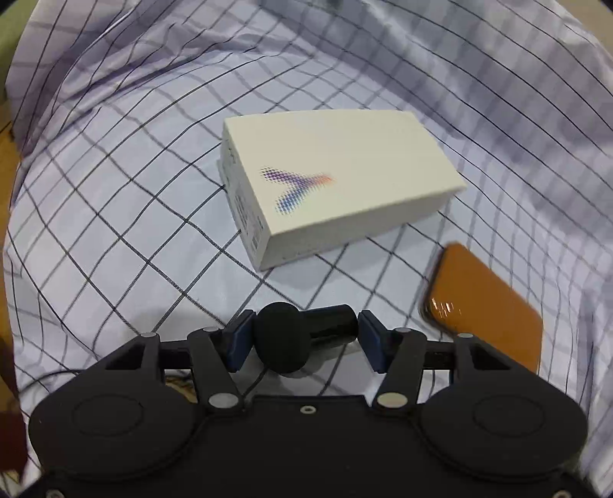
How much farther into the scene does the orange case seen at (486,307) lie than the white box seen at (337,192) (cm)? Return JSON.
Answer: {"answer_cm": 3.6}
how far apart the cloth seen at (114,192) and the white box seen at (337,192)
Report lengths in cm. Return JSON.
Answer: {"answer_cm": 17.2}
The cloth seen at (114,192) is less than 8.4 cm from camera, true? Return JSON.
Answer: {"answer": false}
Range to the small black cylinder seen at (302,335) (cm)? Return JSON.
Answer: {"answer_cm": 13.2}
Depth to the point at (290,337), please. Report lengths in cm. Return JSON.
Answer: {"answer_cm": 13.2}
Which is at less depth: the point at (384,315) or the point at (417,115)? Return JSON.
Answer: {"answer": "point at (384,315)"}
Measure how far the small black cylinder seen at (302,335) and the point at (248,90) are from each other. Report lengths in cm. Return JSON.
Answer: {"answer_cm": 25.5}
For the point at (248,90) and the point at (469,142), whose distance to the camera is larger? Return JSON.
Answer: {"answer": "point at (469,142)"}
